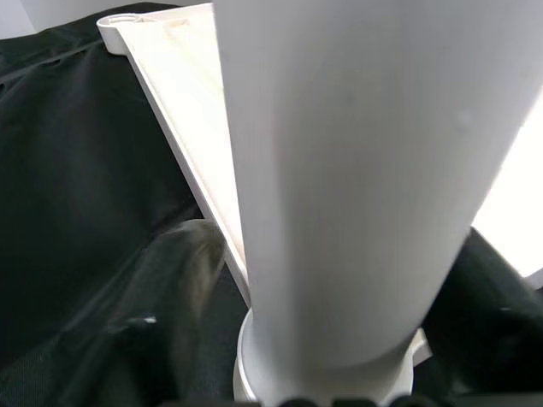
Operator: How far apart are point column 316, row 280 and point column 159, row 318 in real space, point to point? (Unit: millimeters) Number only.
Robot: 28
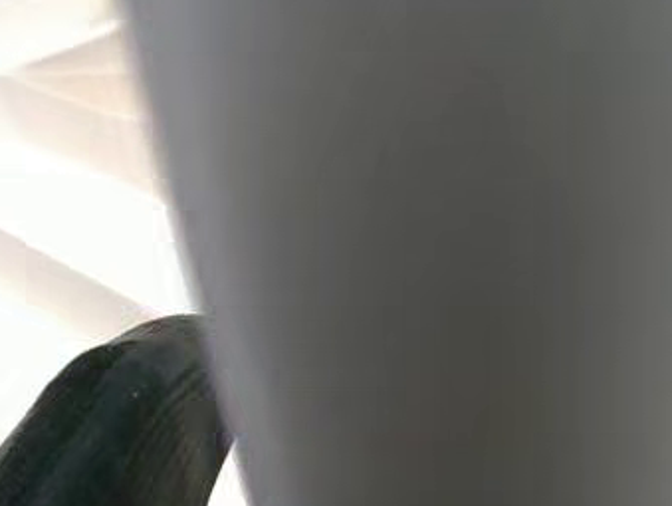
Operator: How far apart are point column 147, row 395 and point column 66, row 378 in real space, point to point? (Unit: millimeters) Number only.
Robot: 7
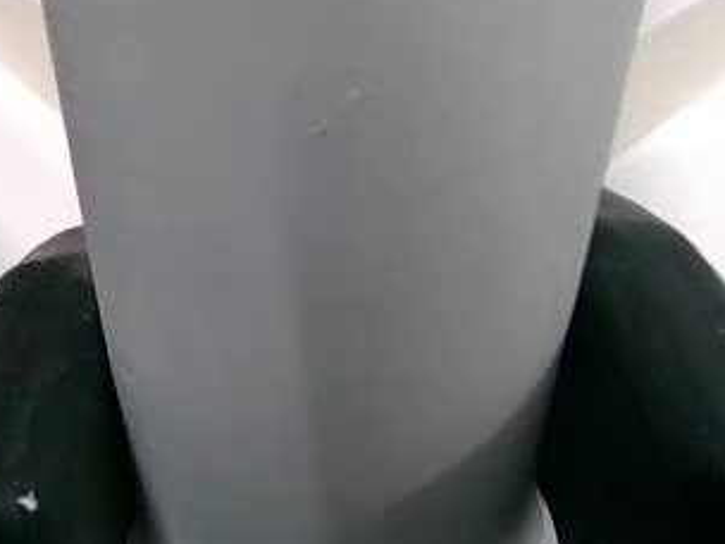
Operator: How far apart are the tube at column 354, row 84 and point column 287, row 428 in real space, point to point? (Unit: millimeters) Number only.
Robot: 23
